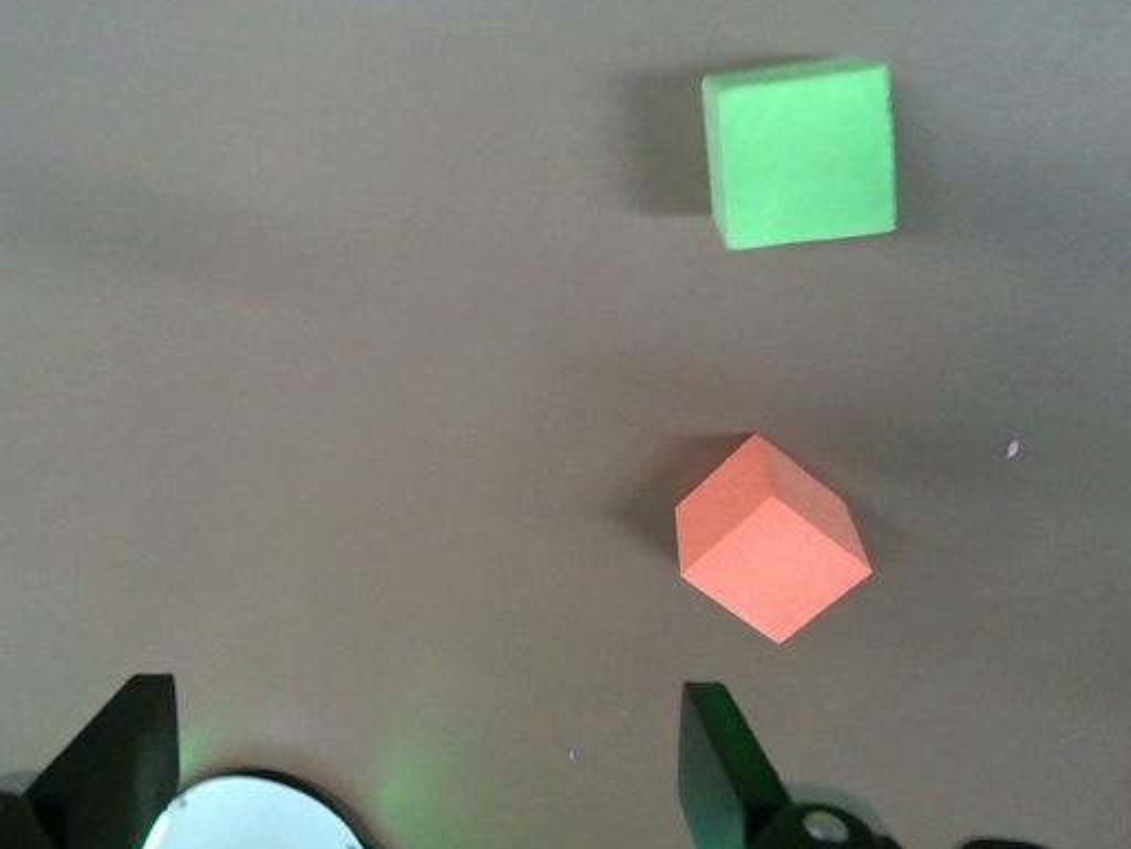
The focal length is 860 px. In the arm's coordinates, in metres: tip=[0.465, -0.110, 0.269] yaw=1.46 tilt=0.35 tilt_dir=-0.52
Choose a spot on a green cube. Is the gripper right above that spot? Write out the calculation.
Green cube: at (798, 131)
Spot straight below the gripper: (543, 306)
Error right in the image ≈ 0.096 m
Error up in the image ≈ 0.088 m
Image right, in the arm's axes = (cos(yaw), sin(yaw)) = (cos(1.46), sin(1.46)) = (0.111, 0.994)
Image up, in the arm's axes = (-sin(yaw), cos(yaw)) = (-0.994, 0.111)
Move = error right · image right + error up · image up = 0.096 · (0.111, 0.994) + 0.088 · (-0.994, 0.111) = (-0.077, 0.105) m
Goal = tip + move = (0.465, -0.110) + (-0.077, 0.105) = (0.388, -0.005) m
Distance to move = √((-0.077)² + 0.105²) = 0.130 m
Lined up (within 0.02 m)? 0.130 ≥ 0.02, so no
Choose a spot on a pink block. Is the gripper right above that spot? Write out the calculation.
Pink block: at (769, 540)
Spot straight below the gripper: (543, 306)
Error right in the image ≈ 0.108 m
Error up in the image ≈ -0.090 m
Image right, in the arm's axes = (cos(yaw), sin(yaw)) = (cos(1.46), sin(1.46)) = (0.111, 0.994)
Image up, in the arm's axes = (-sin(yaw), cos(yaw)) = (-0.994, 0.111)
Move = error right · image right + error up · image up = 0.108 · (0.111, 0.994) + (-0.090) · (-0.994, 0.111) = (0.101, 0.097) m
Goal = tip + move = (0.465, -0.110) + (0.101, 0.097) = (0.566, -0.013) m
Distance to move = √(0.101² + 0.097²) = 0.140 m
Lined up (within 0.02 m)? 0.140 ≥ 0.02, so no
